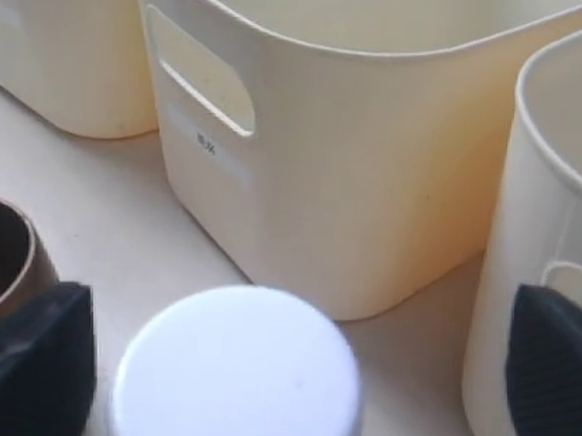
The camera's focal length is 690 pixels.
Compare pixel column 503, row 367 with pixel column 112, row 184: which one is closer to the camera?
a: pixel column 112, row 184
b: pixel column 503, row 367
b
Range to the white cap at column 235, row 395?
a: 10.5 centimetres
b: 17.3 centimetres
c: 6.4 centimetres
a
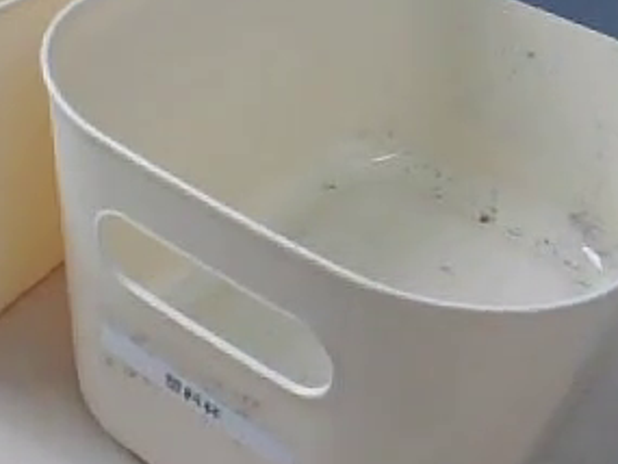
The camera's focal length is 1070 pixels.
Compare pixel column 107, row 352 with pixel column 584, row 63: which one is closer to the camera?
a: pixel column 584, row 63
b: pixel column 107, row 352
b
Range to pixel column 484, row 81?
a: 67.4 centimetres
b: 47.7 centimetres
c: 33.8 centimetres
b
